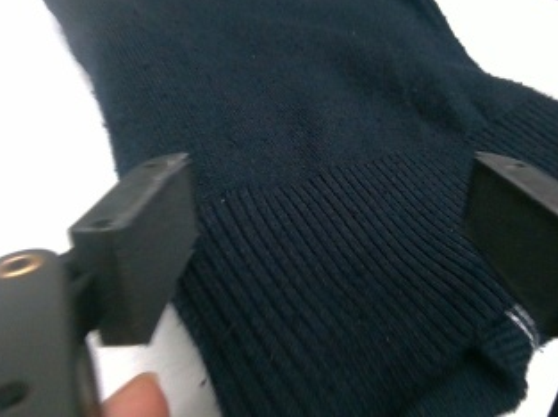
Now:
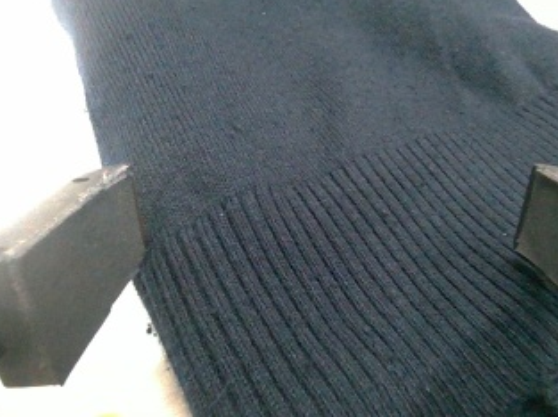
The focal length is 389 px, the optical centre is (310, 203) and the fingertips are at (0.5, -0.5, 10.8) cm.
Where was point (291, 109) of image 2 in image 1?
[277, 131]
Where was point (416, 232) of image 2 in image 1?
[380, 227]
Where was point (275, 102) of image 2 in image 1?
[264, 124]
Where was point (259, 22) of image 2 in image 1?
[249, 63]
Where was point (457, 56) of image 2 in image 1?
[416, 95]
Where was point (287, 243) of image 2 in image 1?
[276, 226]
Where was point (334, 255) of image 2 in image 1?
[314, 238]
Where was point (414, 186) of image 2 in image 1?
[379, 192]
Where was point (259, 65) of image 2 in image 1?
[250, 96]
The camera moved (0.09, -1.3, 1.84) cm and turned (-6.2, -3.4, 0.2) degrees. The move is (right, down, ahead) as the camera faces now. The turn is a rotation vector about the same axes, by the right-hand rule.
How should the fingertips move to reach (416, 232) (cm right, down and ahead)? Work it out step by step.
Same point in image 1: (380, 227)
Lens distortion: small
Corrected for the turn = (380, 227) rotated by (6.2, 3.4, -0.2) degrees = (404, 185)
Parallax in y = 185 − 232 = -47 px
Pixels from centre = 185 − 203 = -18 px
Depth = (focal length × move down − pixels from centre × move ahead) / parallax = (389 × (-1.3) − (-18) × 1.84) / (-47) = (-505.7 − (-33.12)) / (-47) = -472.58 / (-47) = 10.1 cm
Right of the camera = (x − centre x) × depth / focal length = (416 − 310) × 10.1 / 389 = 2.8 cm
Down from the camera = (y − centre y) × depth / focal length = (232 − 203) × 10.1 / 389 = 0.8 cm
From the fingertips = (right, down, depth) − fingertips = (2.8, 0.8, 10.1) − (0.5, -0.5, 10.8) = (2.3, 1.3, -0.7) cm
Between the fingers? maybe
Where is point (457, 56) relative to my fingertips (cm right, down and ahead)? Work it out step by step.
Same point in image 1: (416, 95)
Lens distortion: small
Corrected for the turn = (416, 95) rotated by (6.2, 3.4, -0.2) degrees = (445, 45)
Parallax in x = 445 − 457 = -12 px
Pixels from centre = 445 − 310 = 135 px
Depth = (focal length × move right − pixels from centre × move ahead) / parallax = (389 × 0.09 − 135 × 1.84) / (-12) = (35.01 − 248.4) / (-12) = -213.39 / (-12) = 17.8 cm
Right of the camera = (x − centre x) × depth / focal length = (457 − 310) × 17.8 / 389 = 6.7 cm
Down from the camera = (y − centre y) × depth / focal length = (56 − 203) × 17.8 / 389 = -6.7 cm
From the fingertips = (right, down, depth) − fingertips = (6.7, -6.7, 17.8) − (0.5, -0.5, 10.8) = (6.2, -6.2, 7.0) cm
Between the fingers? no
